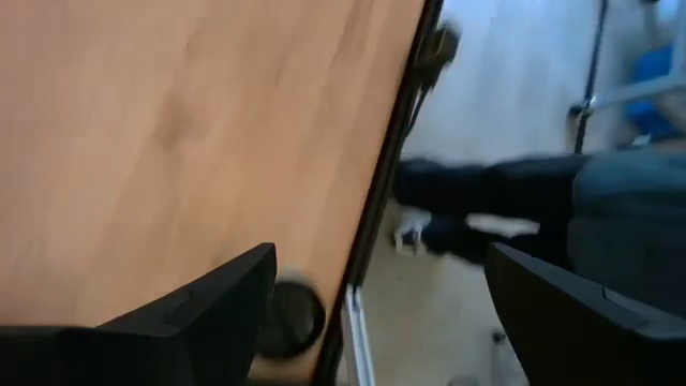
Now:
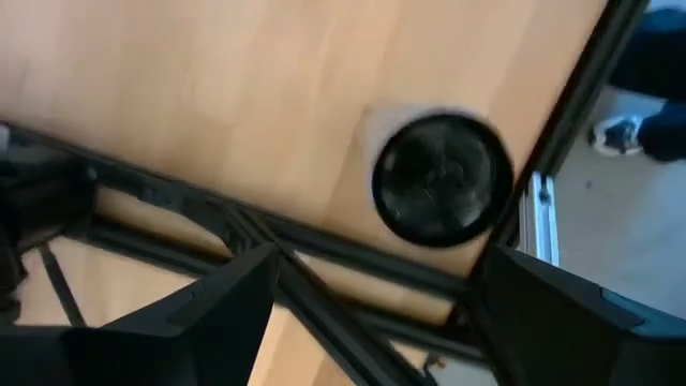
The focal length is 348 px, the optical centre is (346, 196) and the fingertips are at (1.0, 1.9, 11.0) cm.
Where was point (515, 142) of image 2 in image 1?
[327, 277]
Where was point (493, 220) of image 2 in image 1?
[320, 332]
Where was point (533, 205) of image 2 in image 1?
[349, 312]
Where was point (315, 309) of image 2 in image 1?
out of view
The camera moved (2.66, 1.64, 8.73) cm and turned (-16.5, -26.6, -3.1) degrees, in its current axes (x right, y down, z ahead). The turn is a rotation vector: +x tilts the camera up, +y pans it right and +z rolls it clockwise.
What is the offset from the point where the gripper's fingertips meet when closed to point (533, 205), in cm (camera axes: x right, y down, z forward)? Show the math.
Same point in image 1: (349, 312)
Lens distortion: small, but the parallax is too slight for a reliable depth
Estimated depth ≈ 28.7 cm
Right of the camera ≈ 15.6 cm
Down from the camera ≈ 0.7 cm
Offset = (right, down, depth) - fingertips = (15.6, 0.7, 28.7) - (1.0, 1.9, 11.0) = (14.6, -1.2, 17.7) cm
Between the fingers? no
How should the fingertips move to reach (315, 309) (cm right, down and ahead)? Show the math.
Same point in image 1: out of view, so can't triangulate
Estimated depth ≈ 21.2 cm
Right of the camera = (x - centre x) × depth / focal length = (315 - 346) × 21.2 / 348 = -1.9 cm
Down from the camera = (y - centre y) × depth / focal length = (309 - 196) × 21.2 / 348 = 6.9 cm
Offset = (right, down, depth) - fingertips = (-1.9, 6.9, 21.2) - (1.0, 1.9, 11.0) = (-2.9, 5.0, 10.2) cm
Between the fingers? no
